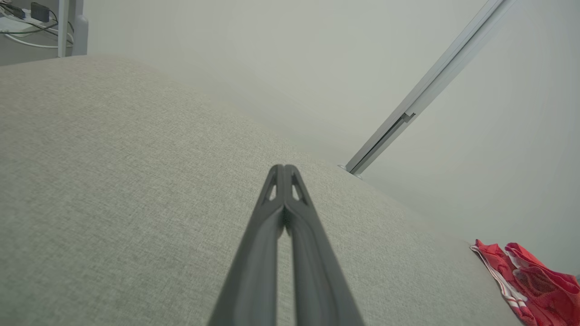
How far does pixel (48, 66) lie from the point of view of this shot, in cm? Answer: Somewhere near 28.0 cm.
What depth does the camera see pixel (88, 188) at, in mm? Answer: I'd estimate 186 mm.
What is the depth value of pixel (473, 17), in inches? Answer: I'd estimate 21.0 in.
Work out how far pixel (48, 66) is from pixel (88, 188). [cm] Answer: Just about 22.8 cm.
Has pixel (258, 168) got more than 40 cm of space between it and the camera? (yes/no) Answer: no
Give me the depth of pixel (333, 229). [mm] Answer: It's about 288 mm away.
